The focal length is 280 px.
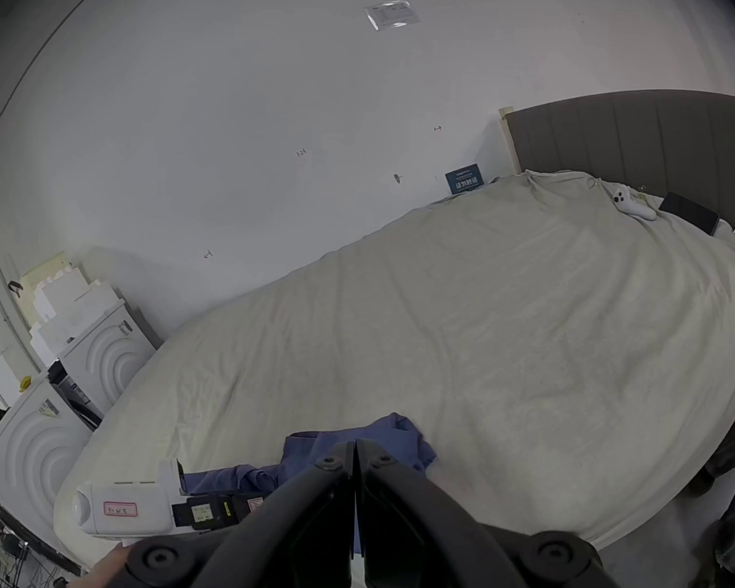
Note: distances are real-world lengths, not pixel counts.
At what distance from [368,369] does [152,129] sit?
152.9 centimetres

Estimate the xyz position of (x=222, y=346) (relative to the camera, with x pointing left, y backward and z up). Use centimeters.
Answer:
(44.1, -75.9, -15.4)

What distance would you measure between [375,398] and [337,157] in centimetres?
109.9

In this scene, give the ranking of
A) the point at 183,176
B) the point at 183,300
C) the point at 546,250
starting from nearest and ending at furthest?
1. the point at 546,250
2. the point at 183,176
3. the point at 183,300

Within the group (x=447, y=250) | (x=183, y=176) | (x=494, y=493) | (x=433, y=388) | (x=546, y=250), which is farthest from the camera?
(x=183, y=176)

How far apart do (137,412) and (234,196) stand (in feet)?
3.257

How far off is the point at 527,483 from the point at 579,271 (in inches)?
14.87

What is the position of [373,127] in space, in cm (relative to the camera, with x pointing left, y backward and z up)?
(-3.3, -111.3, 74.9)

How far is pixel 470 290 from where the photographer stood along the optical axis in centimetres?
49.8

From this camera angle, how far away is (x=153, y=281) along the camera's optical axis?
4.140ft

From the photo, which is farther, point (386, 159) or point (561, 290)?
point (386, 159)

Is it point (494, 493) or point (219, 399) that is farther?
point (219, 399)

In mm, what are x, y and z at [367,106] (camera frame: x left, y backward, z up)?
(-8, -1072, 842)

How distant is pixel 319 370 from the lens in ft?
1.540

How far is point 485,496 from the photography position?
197 millimetres

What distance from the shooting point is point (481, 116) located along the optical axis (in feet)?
3.649

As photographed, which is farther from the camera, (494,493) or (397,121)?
(397,121)

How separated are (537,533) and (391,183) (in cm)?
128.5

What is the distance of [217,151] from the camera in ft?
3.505

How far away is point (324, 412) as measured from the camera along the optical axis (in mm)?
378

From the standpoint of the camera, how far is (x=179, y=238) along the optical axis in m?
1.198

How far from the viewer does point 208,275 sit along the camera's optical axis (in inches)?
50.89

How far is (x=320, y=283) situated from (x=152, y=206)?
1073 millimetres
